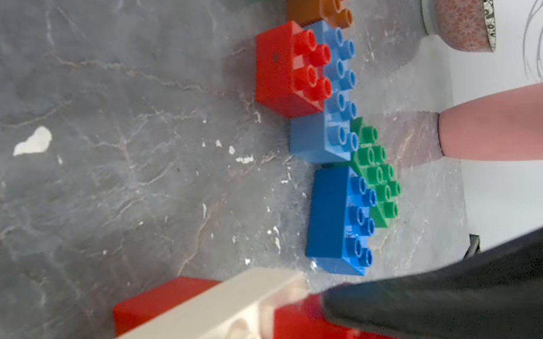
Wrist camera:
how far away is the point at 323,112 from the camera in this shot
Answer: 8.1 in
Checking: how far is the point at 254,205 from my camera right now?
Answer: 7.1 in
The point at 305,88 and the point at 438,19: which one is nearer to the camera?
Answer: the point at 305,88
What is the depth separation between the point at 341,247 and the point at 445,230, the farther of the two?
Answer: 12.2 in
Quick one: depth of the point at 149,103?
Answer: 5.1 in
